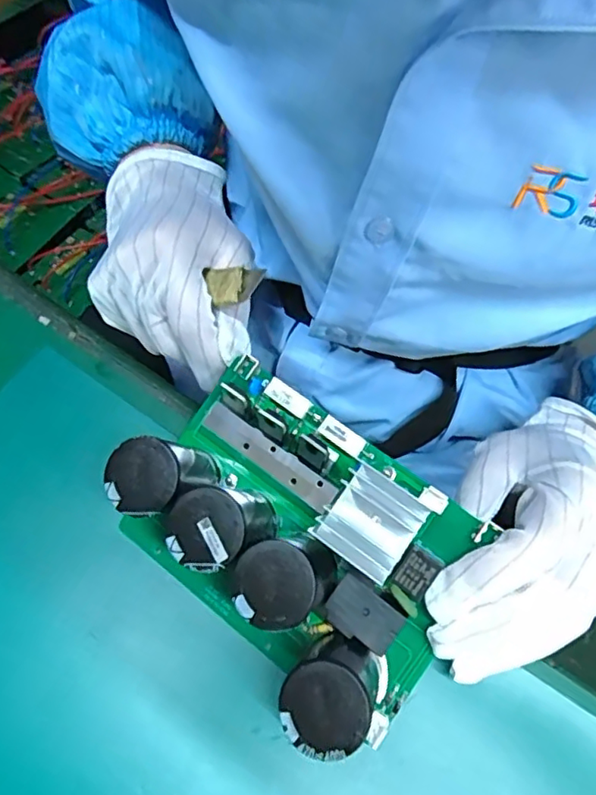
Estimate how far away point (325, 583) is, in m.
0.22
